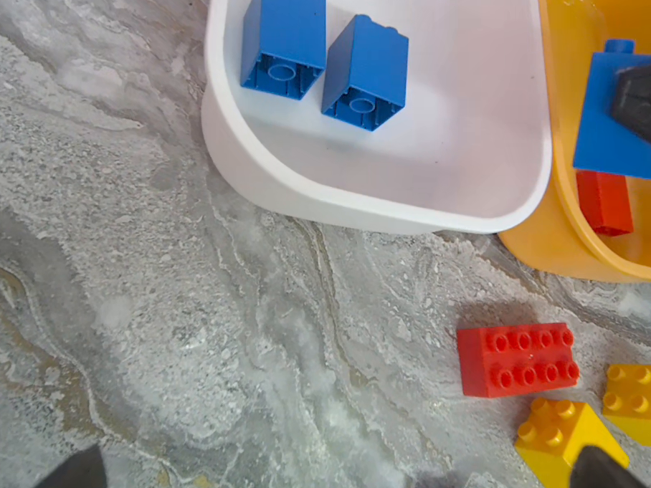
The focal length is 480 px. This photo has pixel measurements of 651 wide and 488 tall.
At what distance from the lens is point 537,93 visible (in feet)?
0.75

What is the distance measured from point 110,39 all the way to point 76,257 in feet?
0.30

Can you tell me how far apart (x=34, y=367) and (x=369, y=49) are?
0.19 meters

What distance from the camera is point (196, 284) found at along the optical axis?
0.686 feet

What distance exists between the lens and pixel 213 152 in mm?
202

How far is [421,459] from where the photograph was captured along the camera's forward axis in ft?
0.79

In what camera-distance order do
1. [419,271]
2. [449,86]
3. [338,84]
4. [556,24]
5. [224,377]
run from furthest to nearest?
1. [556,24]
2. [449,86]
3. [419,271]
4. [338,84]
5. [224,377]

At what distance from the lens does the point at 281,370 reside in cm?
21.9

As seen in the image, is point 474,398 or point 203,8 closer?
point 203,8

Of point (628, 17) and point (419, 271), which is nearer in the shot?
point (419, 271)

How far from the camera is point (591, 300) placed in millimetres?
314

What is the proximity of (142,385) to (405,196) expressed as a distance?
0.495 feet

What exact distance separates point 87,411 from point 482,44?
0.25 m

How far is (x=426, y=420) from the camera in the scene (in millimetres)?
246

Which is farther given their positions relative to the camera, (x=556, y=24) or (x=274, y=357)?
(x=556, y=24)

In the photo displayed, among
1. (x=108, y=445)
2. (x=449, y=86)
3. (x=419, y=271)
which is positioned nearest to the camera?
(x=108, y=445)

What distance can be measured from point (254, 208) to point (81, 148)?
76mm

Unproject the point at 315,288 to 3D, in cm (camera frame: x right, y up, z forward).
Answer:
(-0.4, -1.9, 23.2)

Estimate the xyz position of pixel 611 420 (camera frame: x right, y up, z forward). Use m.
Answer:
(0.174, -0.098, 0.298)

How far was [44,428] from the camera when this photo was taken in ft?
0.59

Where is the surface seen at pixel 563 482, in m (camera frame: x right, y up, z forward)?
(0.120, -0.111, 0.251)

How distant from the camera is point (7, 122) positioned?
18.9cm

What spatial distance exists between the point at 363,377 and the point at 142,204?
0.12 meters
